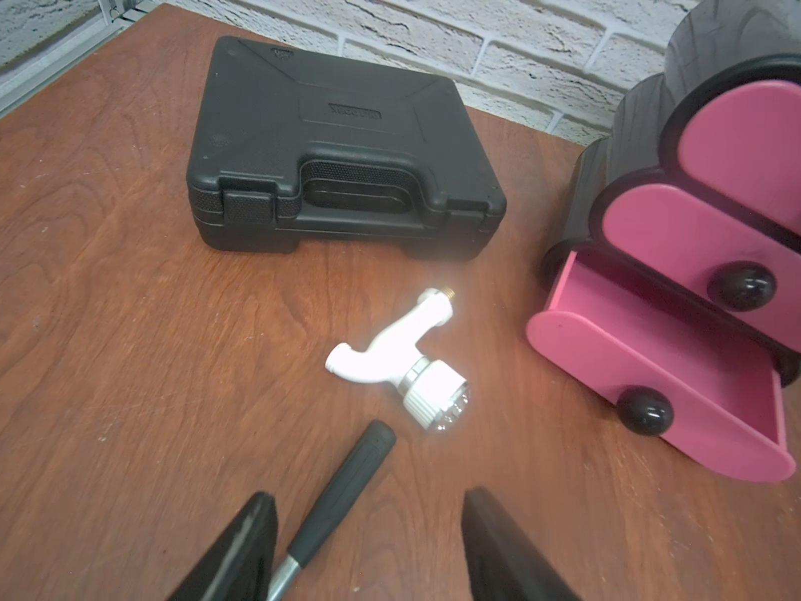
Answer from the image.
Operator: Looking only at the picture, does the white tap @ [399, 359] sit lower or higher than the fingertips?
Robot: In the picture, the white tap @ [399, 359] appears higher than the fingertips.
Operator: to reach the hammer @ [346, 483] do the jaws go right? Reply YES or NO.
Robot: NO
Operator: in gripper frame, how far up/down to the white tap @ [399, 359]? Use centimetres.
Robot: The TCP, moving up or down in the tool frame to center on the white tap @ [399, 359], needs to go 3.7 centimetres down.
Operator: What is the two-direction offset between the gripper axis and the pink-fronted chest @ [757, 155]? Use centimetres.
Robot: It's 20.6 centimetres to the right and 7.5 centimetres up.
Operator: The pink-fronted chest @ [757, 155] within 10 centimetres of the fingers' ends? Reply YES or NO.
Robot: NO
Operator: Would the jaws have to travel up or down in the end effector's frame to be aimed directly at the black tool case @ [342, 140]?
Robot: In the gripper's own frame, pointing straight at the black tool case @ [342, 140] requires the gripper to move up.
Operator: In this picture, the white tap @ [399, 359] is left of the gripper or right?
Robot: Hmm, right.
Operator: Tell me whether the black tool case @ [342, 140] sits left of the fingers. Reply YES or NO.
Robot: YES
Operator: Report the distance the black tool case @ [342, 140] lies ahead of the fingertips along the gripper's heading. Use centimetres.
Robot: 21.6 centimetres from the fingertips.
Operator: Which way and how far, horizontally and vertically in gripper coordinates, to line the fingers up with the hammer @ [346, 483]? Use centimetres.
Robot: The sideways and vertical offset from the gripper's axis to the hammer @ [346, 483] is 1.5 centimetres to the left and 7.3 centimetres down.
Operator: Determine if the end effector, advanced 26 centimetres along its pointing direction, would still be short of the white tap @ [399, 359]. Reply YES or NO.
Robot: NO
